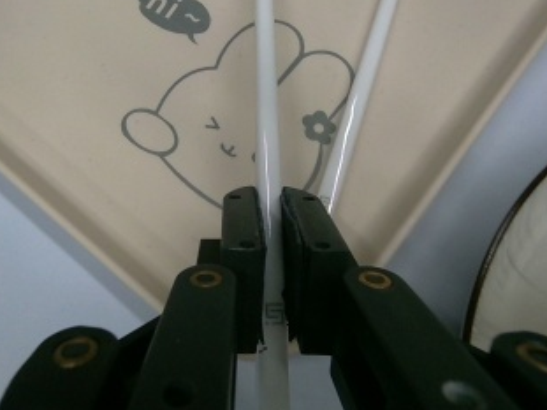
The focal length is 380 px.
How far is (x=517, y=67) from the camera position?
13.3 cm

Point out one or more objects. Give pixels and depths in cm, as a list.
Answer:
- beige tray (39, 92): 13.1 cm

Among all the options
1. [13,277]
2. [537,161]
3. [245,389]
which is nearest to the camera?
[245,389]

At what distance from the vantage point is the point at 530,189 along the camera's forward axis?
103mm

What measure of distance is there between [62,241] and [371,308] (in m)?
0.105

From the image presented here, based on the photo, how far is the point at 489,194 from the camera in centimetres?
13.7

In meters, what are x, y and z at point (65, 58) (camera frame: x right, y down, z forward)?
(-0.077, -0.054, 0.134)

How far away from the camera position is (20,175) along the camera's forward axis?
0.392 ft

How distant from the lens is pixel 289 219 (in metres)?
0.091

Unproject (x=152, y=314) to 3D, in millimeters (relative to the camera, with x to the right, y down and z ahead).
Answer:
(-39, 35, 120)

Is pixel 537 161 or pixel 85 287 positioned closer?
pixel 85 287

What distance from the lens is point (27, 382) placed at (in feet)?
0.159

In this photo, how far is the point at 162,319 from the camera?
0.059 m

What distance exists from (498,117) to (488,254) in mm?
67

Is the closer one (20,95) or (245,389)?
(245,389)

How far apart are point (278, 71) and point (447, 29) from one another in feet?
0.213

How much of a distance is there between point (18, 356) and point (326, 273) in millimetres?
105

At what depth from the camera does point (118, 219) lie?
0.123m
